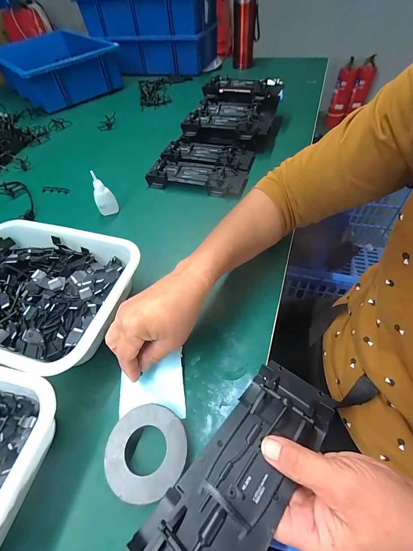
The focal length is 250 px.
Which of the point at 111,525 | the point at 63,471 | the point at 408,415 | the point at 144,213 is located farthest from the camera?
the point at 144,213

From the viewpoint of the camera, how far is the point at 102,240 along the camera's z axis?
35.0 centimetres

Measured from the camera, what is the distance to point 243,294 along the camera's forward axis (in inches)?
13.98

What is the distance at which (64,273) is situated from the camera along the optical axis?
32.7 cm

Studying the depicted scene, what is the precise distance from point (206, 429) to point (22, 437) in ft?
0.615

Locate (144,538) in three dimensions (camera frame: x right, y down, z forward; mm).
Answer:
(-43, 182, 176)

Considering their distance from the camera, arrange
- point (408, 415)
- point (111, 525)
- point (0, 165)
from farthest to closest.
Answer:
point (0, 165) > point (408, 415) > point (111, 525)

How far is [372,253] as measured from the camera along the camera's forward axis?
4.318 ft

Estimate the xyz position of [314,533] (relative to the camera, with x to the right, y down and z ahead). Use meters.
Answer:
(0.071, 0.170, 0.167)

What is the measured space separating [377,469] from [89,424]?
0.864 ft

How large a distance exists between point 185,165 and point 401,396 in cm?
51.2

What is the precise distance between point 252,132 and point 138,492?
62.3 cm

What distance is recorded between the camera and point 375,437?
323 mm

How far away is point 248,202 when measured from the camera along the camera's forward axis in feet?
1.060

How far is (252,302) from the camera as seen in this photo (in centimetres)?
34.9

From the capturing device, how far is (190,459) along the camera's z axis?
24.2 cm

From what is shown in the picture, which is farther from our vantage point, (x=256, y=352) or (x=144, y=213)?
(x=144, y=213)

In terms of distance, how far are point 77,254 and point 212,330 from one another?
21.9 centimetres

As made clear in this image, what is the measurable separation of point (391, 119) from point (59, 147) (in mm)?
735

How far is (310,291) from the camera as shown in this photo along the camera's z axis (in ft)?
2.737

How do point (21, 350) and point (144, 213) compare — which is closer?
point (21, 350)

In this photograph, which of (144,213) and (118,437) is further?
(144,213)

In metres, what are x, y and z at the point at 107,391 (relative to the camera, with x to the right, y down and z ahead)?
(-0.114, 0.132, 0.289)
